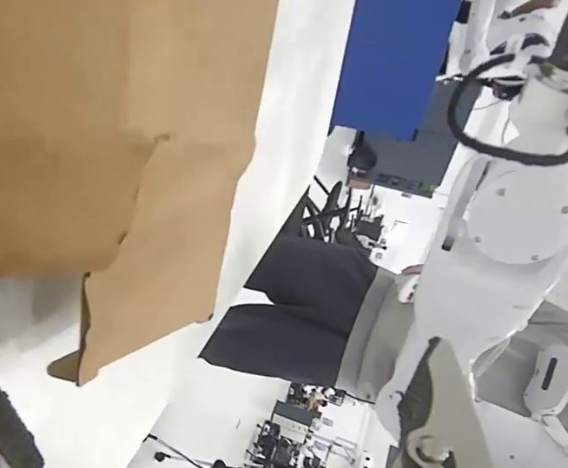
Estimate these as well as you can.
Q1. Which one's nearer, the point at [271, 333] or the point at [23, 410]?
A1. The point at [23, 410].

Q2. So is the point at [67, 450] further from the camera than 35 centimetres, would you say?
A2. No.

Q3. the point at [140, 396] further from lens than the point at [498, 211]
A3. No.

